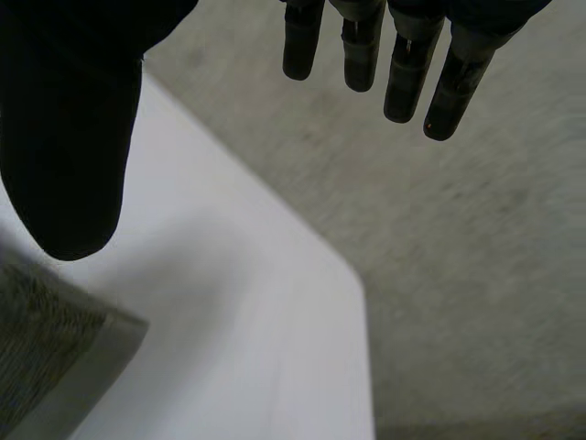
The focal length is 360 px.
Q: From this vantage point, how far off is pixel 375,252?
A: Around 617 millimeters
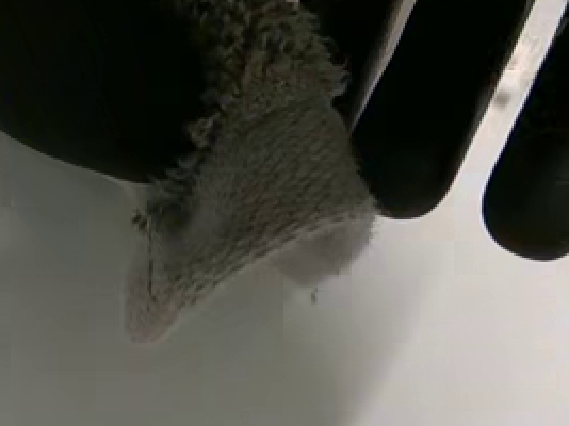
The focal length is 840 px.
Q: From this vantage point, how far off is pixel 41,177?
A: Around 192 millimeters
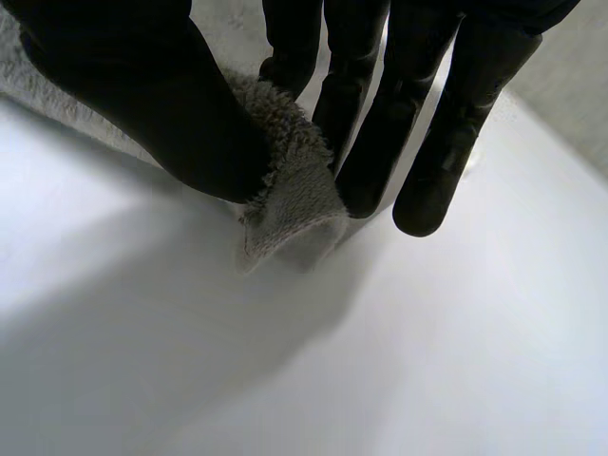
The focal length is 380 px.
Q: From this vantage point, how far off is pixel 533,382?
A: Around 206 millimeters
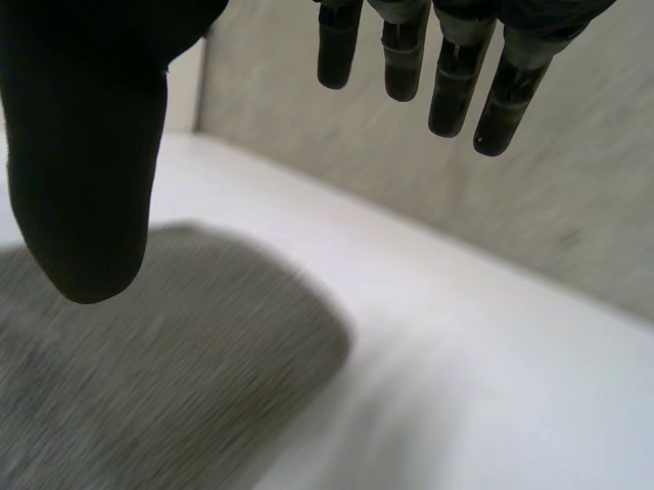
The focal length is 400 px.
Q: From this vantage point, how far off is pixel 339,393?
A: Around 302 millimeters
